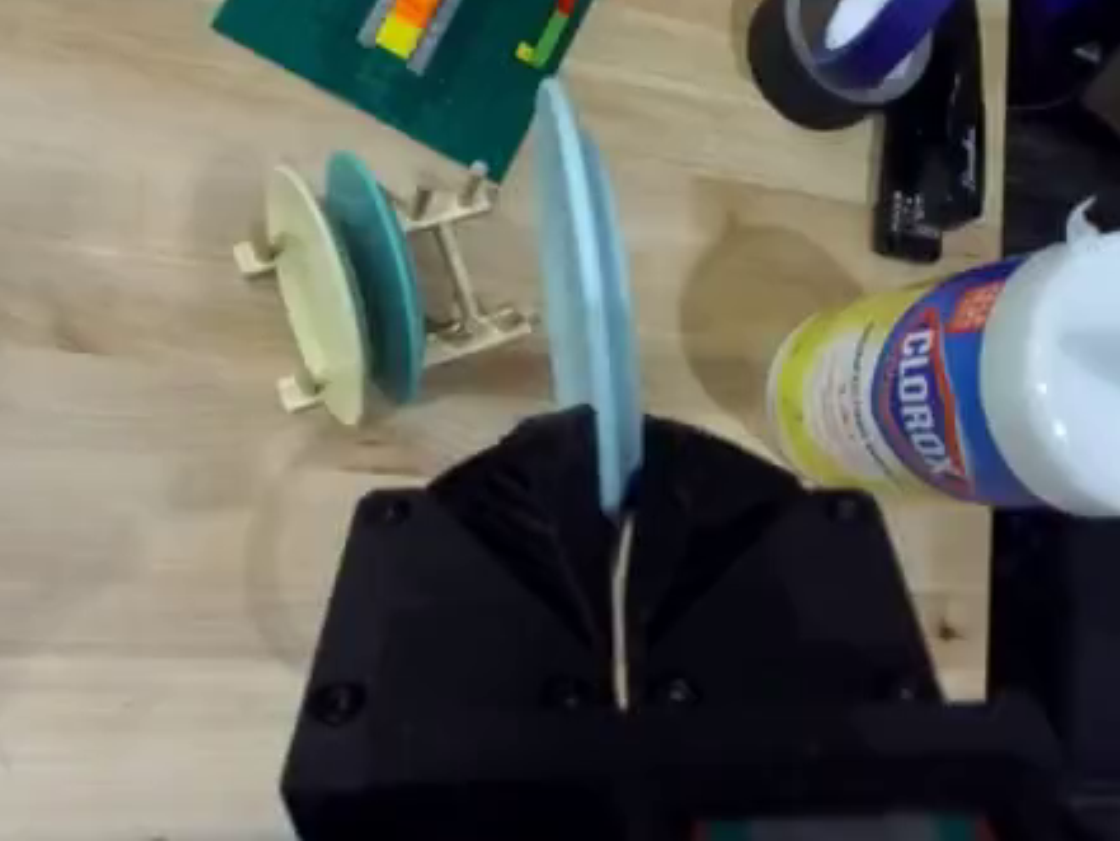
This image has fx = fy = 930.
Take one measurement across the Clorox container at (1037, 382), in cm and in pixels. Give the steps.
Actual size ≈ 10.1 cm
Edges: (1001, 504), (1027, 258)
Apparent size = √((1027 - 1001)² + (504 - 258)²) = 247 px
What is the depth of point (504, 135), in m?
0.499
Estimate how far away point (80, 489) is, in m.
0.428
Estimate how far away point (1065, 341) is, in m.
0.340
